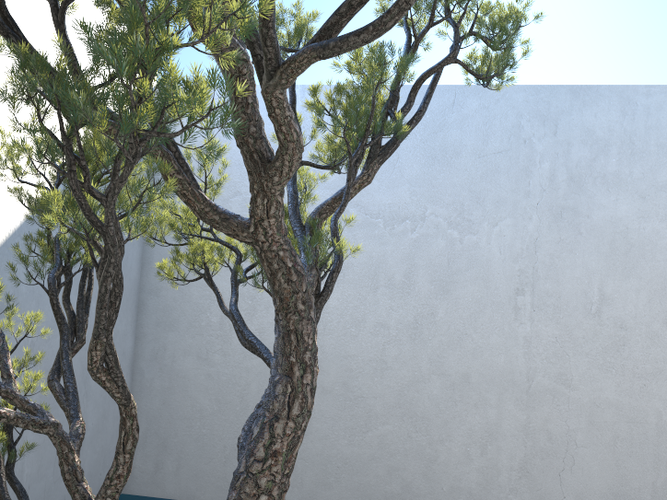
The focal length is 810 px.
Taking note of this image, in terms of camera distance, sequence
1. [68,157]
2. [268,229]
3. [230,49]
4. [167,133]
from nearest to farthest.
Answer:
[167,133] → [68,157] → [230,49] → [268,229]

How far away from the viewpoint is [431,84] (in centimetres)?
279

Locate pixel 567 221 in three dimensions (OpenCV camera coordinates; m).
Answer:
(1.40, -0.17, 5.00)

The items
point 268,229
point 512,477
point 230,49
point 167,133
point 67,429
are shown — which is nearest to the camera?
point 167,133

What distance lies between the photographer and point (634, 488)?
470 cm

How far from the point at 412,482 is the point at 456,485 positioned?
267 mm

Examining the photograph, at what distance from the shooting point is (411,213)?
517 cm

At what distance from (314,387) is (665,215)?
3.40 m

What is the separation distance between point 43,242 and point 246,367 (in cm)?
257

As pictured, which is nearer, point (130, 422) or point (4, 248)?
point (130, 422)

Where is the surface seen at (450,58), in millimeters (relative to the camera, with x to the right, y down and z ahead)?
(368, -604, 2670)

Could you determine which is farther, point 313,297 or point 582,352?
point 582,352

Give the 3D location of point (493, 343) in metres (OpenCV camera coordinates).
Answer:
(0.97, 0.57, 4.96)

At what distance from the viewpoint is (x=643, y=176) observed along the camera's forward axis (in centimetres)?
497

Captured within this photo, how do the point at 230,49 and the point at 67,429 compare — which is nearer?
the point at 230,49

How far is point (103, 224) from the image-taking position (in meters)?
1.89

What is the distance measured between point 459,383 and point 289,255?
9.61 feet

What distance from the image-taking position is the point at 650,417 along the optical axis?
4749 millimetres

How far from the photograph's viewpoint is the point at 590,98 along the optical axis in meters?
5.09

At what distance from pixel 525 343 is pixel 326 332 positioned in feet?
4.01

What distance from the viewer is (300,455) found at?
16.6 ft

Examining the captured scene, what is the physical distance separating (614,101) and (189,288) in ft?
9.46

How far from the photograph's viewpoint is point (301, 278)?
2.28 m
